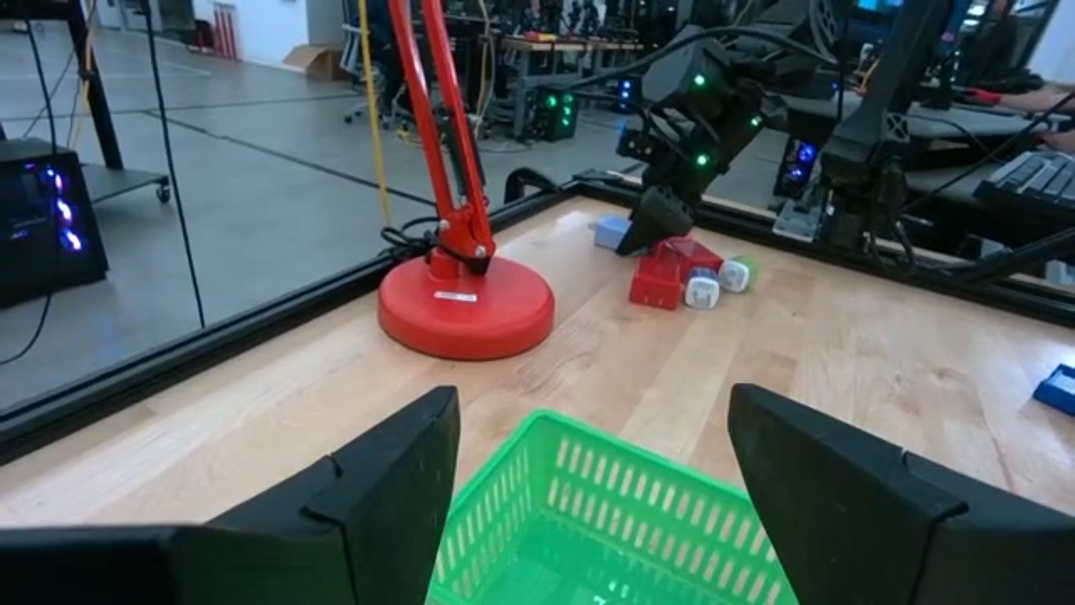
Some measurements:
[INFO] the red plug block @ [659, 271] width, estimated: 1.7in.
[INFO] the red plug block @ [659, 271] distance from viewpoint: 20.4in.
